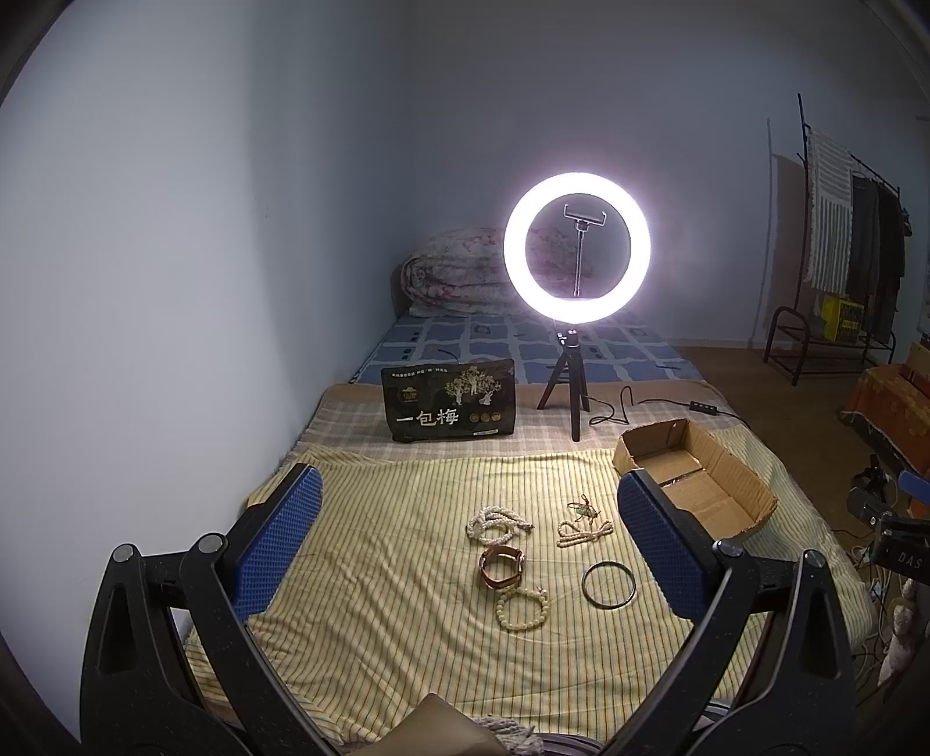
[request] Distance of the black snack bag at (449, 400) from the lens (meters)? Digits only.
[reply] 0.646
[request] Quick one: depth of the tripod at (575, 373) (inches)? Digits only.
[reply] 25.8
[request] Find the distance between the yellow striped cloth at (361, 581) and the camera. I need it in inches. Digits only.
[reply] 15.1
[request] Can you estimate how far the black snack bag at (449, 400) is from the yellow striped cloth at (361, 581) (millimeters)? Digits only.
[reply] 353
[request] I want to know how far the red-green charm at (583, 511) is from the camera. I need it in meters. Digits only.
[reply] 0.483
